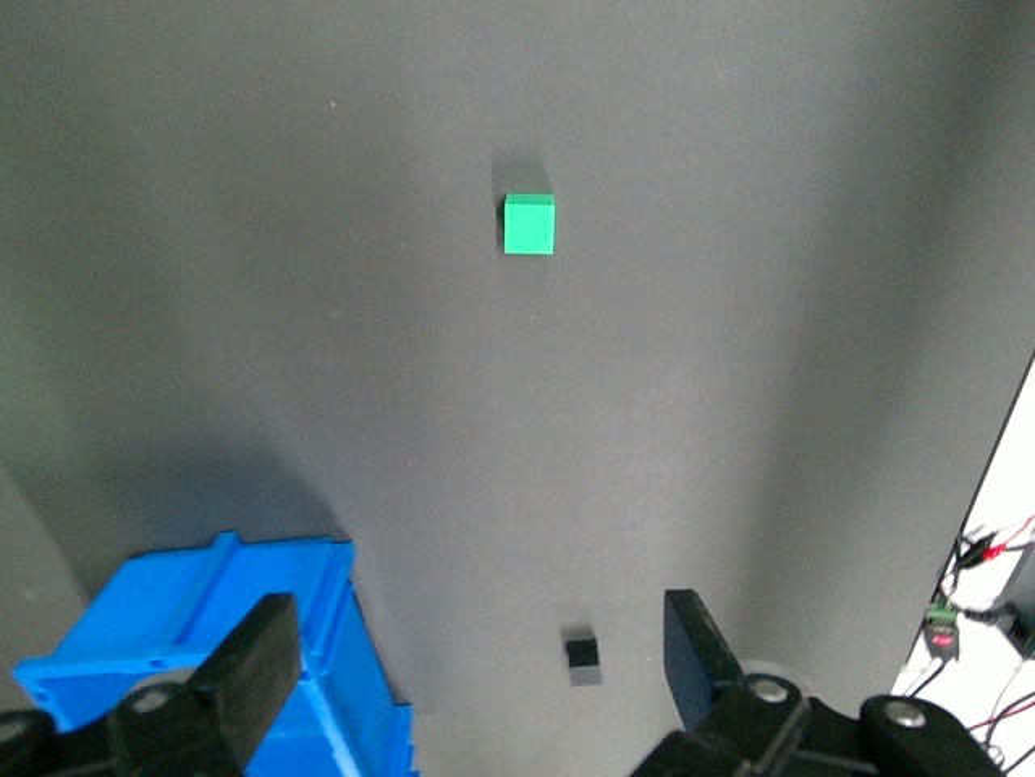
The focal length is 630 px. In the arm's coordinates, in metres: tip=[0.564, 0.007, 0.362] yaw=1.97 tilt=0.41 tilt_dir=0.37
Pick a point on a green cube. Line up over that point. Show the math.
Green cube: at (526, 211)
Where the gripper would land: (512, 250)
Gap right in the image ≈ 0.012 m
Gap up in the image ≈ 0.036 m
Image right, in the arm's axes = (cos(yaw), sin(yaw)) = (cos(1.97), sin(1.97)) = (-0.389, 0.921)
Image up, in the arm's axes = (-sin(yaw), cos(yaw)) = (-0.921, -0.389)
Move = gap right × image right + gap up × image up = 0.012 × (-0.389, 0.921) + 0.036 × (-0.921, -0.389) = (-0.038, -0.003) m
Target = tip + move = (0.564, 0.007) + (-0.038, -0.003) = (0.526, 0.004) m
Length of the move = √((-0.038)² + (-0.003)²) = 0.038 m
Lined up to begin with (within 0.02 m)? 0.038 ≥ 0.02, so no
